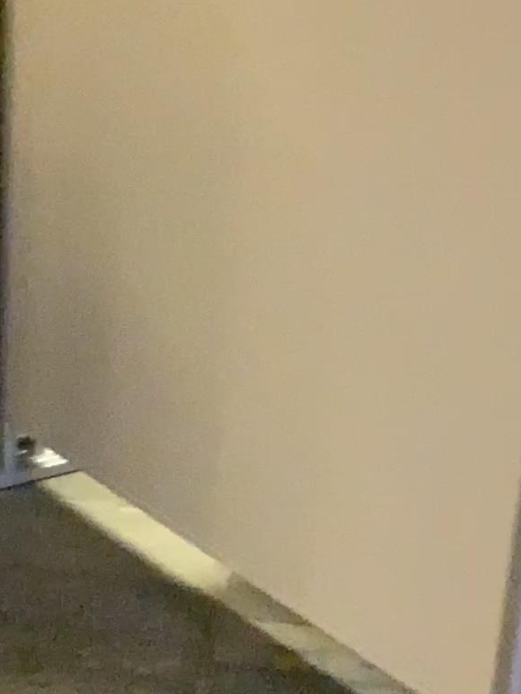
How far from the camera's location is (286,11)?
1904 mm

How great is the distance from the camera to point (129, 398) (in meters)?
2.34

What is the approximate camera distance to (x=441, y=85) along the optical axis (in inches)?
67.6

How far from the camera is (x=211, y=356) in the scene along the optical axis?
2.15m

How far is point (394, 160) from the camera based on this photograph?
5.89ft

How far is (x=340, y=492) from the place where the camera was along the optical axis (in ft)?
6.47

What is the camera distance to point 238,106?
201 centimetres

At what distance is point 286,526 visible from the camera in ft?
6.82

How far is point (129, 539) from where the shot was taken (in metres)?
2.54
